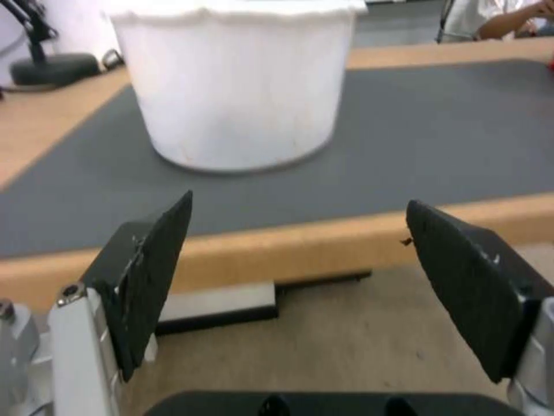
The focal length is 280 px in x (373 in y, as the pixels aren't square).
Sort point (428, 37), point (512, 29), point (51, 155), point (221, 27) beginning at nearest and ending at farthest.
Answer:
point (221, 27), point (51, 155), point (512, 29), point (428, 37)

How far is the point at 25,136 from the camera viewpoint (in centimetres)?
32.3

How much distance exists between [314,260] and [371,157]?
0.111 meters

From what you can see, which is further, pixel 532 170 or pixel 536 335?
pixel 532 170

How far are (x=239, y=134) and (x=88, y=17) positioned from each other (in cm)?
69.3

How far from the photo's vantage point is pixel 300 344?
106.7cm

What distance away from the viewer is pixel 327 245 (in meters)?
0.188

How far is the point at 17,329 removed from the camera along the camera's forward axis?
0.242ft

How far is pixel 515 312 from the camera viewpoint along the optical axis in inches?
2.90

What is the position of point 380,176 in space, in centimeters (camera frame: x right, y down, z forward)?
(8.6, -2.0, 23.4)

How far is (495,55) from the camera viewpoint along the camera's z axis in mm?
620

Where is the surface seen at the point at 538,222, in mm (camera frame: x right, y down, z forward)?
(193, 8, 204)

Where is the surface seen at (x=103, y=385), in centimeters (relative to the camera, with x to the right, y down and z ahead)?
(-3.7, 2.8, 5.9)

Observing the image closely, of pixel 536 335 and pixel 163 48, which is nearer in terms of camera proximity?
pixel 536 335

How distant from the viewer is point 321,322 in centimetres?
113.1

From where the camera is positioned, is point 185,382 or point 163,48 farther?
point 185,382

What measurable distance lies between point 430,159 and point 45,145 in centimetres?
39.5

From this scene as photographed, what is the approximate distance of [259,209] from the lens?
0.203 meters

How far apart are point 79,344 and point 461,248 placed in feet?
0.365

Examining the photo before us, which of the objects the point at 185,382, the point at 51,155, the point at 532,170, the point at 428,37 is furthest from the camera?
the point at 428,37

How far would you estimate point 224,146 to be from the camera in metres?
0.222

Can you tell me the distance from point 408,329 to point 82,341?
1227 mm

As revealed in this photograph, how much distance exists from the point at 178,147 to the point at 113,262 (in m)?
0.164
